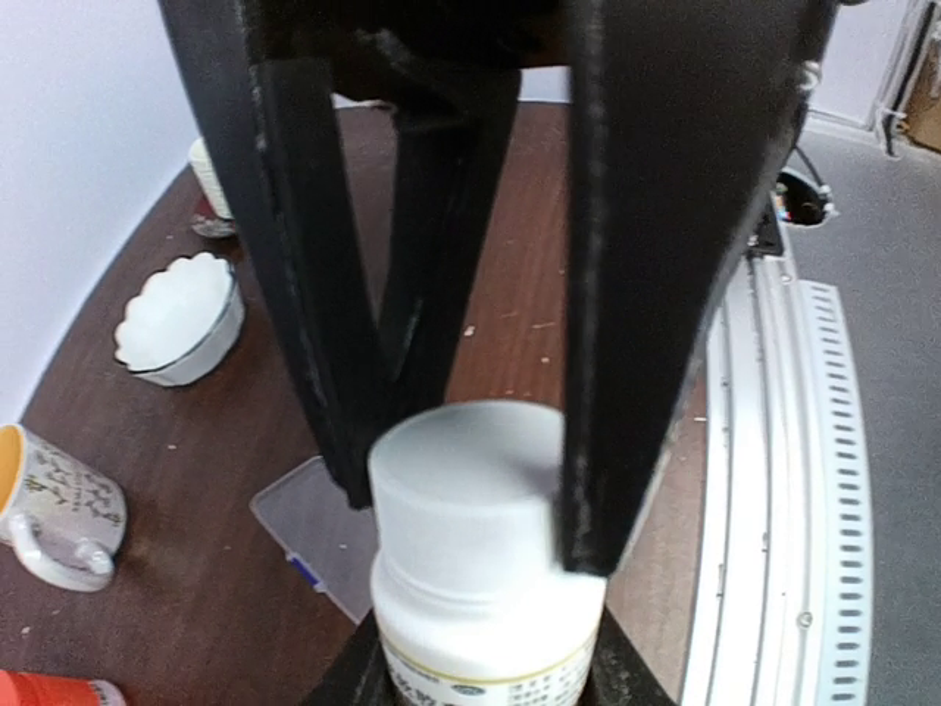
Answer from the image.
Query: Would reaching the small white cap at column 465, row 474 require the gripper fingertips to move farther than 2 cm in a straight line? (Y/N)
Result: Y
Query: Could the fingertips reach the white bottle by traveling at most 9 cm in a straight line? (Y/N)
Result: Y
